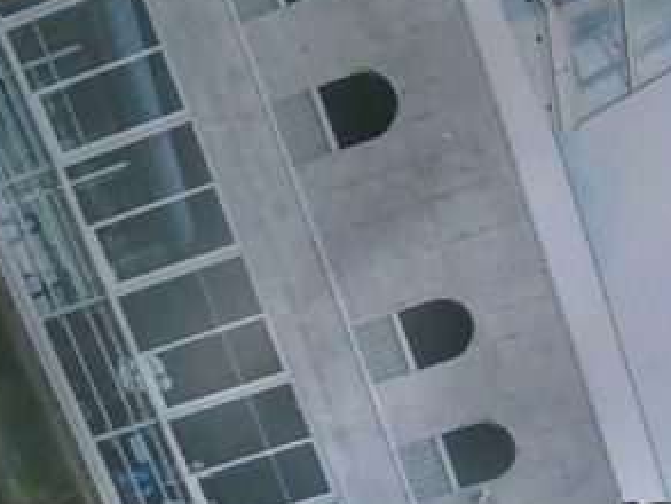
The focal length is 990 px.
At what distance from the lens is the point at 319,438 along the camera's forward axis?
263 millimetres

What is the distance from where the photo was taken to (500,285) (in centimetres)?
25.0

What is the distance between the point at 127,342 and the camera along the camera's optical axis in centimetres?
26.8

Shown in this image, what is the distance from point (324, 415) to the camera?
262mm

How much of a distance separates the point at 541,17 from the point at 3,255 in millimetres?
152

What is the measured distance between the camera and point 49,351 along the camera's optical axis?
271 mm

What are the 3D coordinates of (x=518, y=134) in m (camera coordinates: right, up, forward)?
(0.046, 0.029, 0.245)

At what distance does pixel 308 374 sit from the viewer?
0.857 ft

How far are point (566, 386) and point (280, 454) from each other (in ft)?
0.259

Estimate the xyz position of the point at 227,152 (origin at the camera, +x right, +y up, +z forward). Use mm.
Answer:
(-27, 25, 256)

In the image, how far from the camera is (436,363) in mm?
255

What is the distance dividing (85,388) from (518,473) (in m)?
0.120

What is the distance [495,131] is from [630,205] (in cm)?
3.8

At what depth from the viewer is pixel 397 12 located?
245 mm

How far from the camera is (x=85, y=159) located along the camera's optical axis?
0.861ft

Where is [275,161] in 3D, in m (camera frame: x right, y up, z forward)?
(-0.014, 0.022, 0.255)

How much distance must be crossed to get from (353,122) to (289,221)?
30mm

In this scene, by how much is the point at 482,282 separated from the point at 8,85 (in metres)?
0.131

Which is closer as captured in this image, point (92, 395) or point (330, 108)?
point (330, 108)

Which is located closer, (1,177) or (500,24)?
(500,24)
